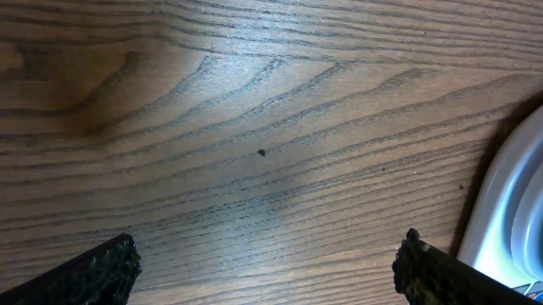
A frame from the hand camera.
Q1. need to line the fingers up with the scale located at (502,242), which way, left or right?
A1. My answer: right.

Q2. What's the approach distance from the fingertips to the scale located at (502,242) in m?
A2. 0.081 m.

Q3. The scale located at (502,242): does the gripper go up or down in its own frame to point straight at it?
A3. Go down.

